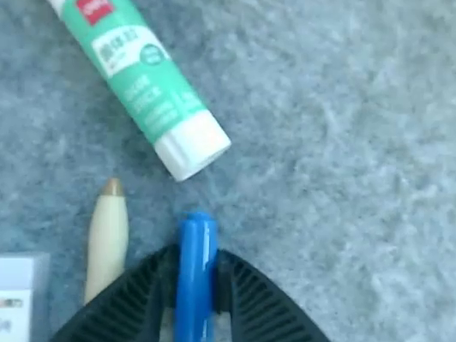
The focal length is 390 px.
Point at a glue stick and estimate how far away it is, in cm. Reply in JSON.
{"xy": [136, 78], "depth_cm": 11.2}
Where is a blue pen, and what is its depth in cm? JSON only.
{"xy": [196, 238], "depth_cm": 11.3}
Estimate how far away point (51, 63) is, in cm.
12.3
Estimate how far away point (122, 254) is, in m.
0.118
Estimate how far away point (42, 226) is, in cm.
11.7
